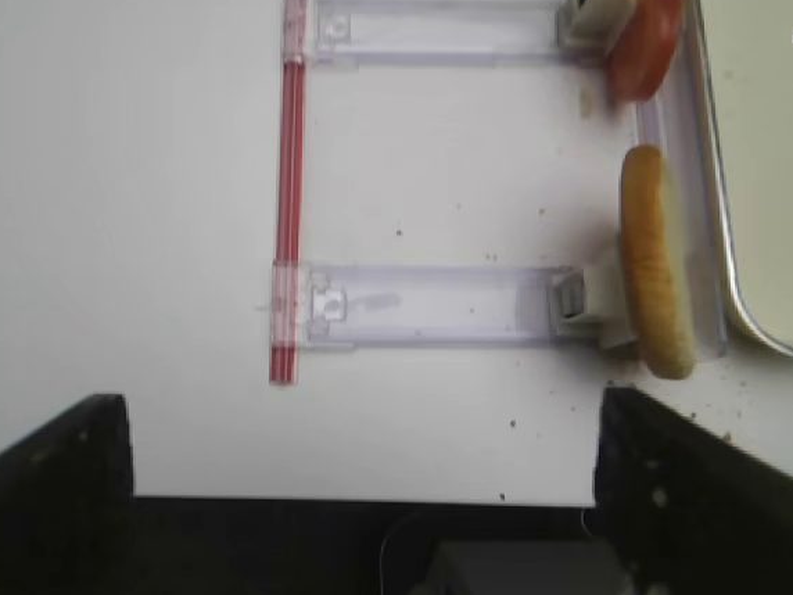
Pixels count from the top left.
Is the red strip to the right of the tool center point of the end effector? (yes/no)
no
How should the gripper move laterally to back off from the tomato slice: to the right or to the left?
left
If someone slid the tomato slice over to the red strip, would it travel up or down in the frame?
down
